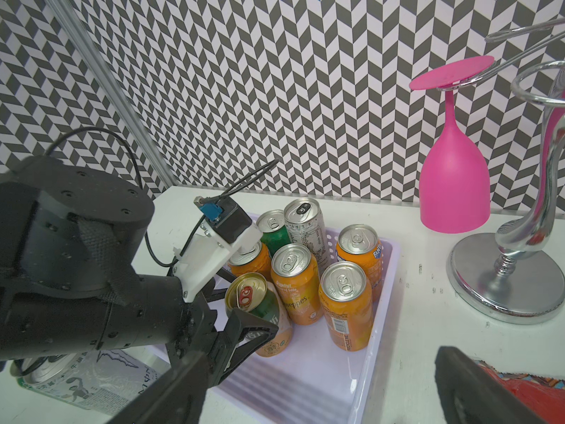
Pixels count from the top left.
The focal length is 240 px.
Depth of the surface at (337, 136) from the viewer? 50.0 cm.
distance from camera to the tall silver-grey can near (304, 224)? 32.8 cm.
how much further is the surface at (507, 198) than the surface at (211, 253) from the cam 17.2 cm.
From where this photo was taken, how far away is the surface at (316, 217)? 33.4 cm.
Which one is less deep in the scene, the surface at (458, 13) or the surface at (56, 184)? The surface at (56, 184).
